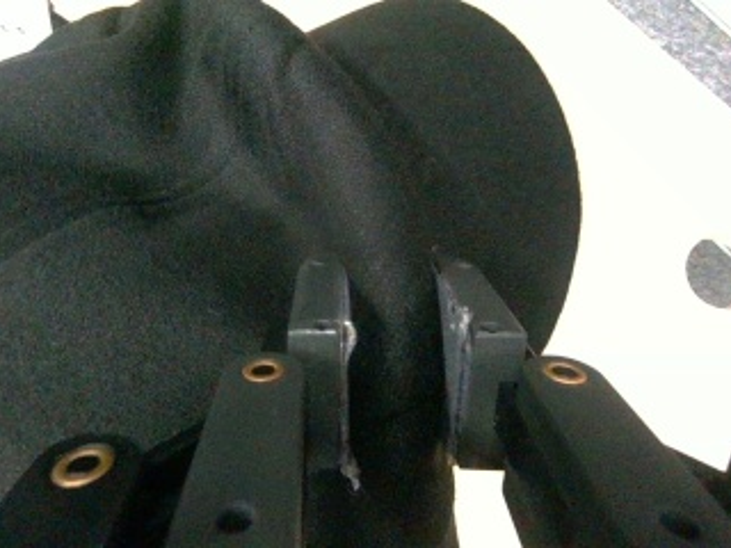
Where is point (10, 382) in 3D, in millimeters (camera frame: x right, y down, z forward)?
(-84, 26, 112)

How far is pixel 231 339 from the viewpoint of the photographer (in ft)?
0.397

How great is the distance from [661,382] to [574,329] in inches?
2.54

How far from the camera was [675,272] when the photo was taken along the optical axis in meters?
0.346

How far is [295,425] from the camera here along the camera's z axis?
62 millimetres

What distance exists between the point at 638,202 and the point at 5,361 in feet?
1.210

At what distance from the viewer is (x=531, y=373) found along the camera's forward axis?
0.074m

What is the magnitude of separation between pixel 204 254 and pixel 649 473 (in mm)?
113

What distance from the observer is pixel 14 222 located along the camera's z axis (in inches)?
5.33

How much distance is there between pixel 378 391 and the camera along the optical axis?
9.2cm

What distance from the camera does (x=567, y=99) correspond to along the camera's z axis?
1.173ft

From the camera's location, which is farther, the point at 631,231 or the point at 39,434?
the point at 631,231

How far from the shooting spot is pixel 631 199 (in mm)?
351

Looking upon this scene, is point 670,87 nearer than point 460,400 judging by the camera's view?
No

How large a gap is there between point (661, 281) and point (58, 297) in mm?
356

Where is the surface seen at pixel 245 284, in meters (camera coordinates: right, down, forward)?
(-0.031, 0.003, 0.128)

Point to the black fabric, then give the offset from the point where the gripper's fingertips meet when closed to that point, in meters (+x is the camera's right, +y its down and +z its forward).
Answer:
[195,172], offset (-0.054, -0.038, 0.036)

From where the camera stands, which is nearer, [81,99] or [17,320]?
[17,320]
